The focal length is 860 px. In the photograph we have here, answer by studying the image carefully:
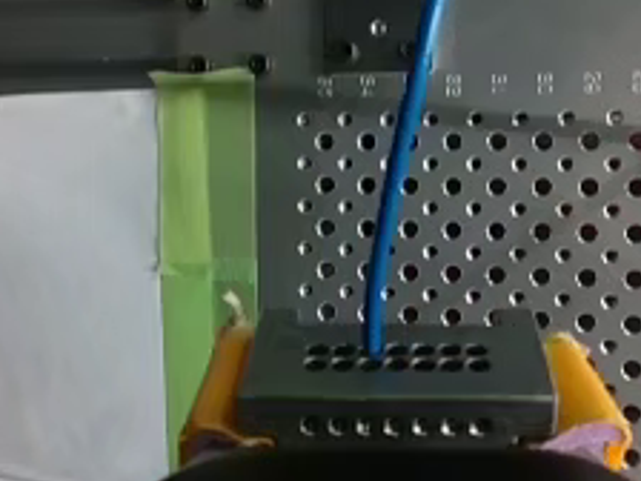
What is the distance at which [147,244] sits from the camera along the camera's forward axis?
17.07 inches

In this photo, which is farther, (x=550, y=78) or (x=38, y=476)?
(x=38, y=476)

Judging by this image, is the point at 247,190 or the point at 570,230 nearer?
the point at 570,230

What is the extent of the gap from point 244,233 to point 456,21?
140 mm

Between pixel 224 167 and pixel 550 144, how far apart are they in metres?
0.154

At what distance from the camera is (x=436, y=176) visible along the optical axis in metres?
0.388

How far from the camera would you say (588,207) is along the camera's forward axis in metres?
0.371

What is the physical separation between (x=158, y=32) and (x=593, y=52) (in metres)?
0.204

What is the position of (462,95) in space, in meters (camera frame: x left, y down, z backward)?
(-0.063, -0.065, -0.381)

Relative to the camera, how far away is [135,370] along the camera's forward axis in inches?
17.47

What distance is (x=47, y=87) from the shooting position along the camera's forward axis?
1.458 feet

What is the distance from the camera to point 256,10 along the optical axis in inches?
15.85

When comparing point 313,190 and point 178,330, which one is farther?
point 178,330

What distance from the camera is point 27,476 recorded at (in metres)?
0.473

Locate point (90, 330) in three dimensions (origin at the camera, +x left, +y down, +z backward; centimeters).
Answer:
(11.7, 4.6, -44.9)

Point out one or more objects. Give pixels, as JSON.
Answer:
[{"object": "dark connector", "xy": [396, 365]}]

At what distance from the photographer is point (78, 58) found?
43.7 cm

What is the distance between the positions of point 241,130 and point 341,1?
77 millimetres
